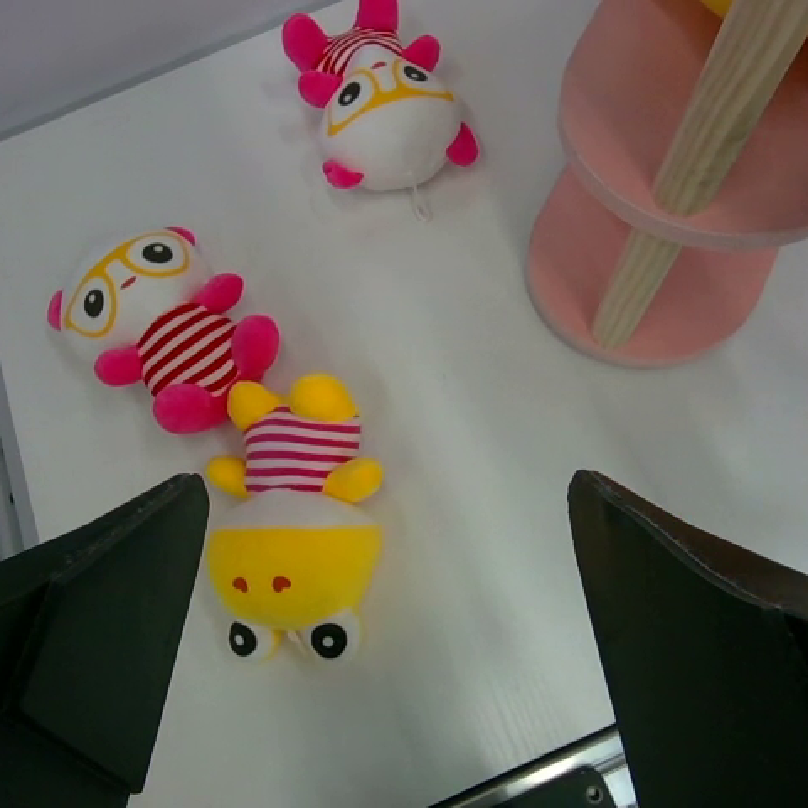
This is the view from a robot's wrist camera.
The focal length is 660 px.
Q: Can you tell me which way the gripper should slide sideways to avoid the striped shirt at pixel (292, 450)?
A. left B. right
A: B.
Q: how far and which way, in camera directions (left/right, up/down, forward/back), is the striped shirt at pixel (292, 450) from the yellow stuffed toy at pixel (295, 554)?
A. 0.8 cm left / 6.2 cm down / 4.2 cm forward B. 0.8 cm left / 6.2 cm up / 4.2 cm forward
A: B.
